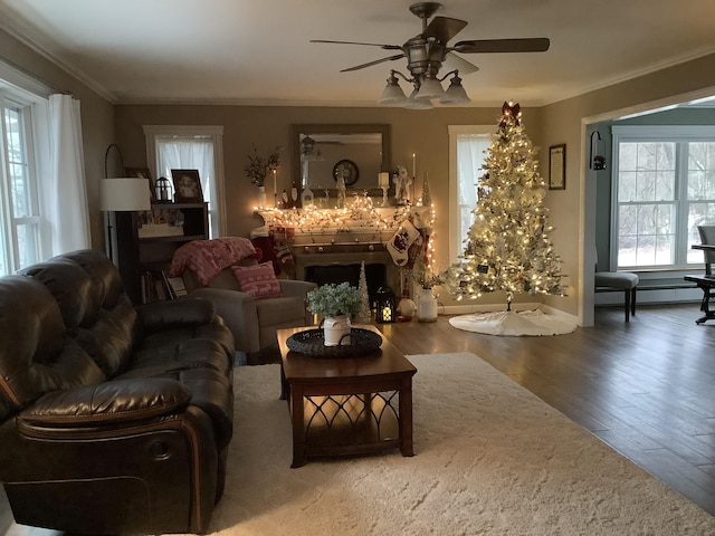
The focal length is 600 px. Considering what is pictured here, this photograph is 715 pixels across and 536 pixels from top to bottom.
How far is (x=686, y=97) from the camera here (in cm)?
477

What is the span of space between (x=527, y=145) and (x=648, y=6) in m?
2.56

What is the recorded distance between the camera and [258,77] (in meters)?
5.21

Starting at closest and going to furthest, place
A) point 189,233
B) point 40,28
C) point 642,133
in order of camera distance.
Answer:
point 40,28 < point 189,233 < point 642,133

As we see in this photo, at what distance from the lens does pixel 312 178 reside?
21.4 feet

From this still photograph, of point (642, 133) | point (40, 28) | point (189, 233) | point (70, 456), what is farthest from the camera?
point (642, 133)

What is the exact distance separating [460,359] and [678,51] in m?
2.90

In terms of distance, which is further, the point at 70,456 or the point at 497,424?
the point at 497,424

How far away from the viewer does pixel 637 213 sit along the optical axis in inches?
299

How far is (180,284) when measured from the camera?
5363 millimetres

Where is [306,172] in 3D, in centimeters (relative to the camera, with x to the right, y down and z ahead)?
(-55, -104, 652)

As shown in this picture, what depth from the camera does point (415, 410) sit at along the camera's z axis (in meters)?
3.73

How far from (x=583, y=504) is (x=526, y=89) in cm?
461

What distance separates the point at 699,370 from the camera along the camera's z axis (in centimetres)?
457

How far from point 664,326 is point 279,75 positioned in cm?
454

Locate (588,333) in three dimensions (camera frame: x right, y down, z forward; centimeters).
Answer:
(227, 64, 591)

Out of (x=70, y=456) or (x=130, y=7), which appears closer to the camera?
(x=70, y=456)

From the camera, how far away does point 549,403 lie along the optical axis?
12.7ft

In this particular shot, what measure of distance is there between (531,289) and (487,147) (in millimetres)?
1720

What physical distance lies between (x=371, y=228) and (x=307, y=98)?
5.12 feet

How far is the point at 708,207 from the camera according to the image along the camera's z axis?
771 cm

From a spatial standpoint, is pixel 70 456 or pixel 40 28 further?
pixel 40 28

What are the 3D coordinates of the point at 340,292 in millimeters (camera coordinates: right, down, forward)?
(-97, 134, 3359)
